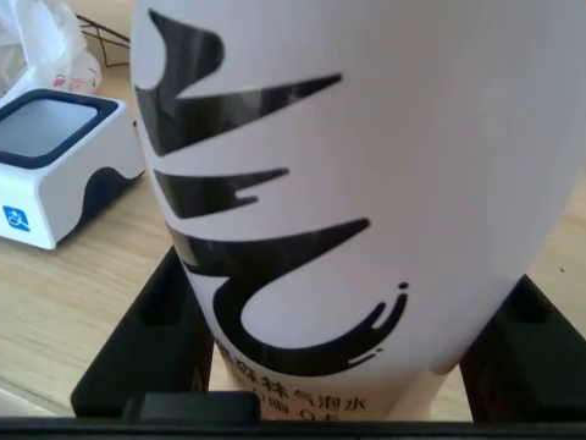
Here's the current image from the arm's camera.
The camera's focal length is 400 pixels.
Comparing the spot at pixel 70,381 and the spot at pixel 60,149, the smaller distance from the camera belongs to the spot at pixel 70,381.
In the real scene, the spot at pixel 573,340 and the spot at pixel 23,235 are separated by 0.31 metres, point to point.
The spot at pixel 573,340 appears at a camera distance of 0.08 metres.
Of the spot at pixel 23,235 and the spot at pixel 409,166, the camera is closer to the spot at pixel 409,166.
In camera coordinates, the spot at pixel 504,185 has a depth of 0.06 metres.
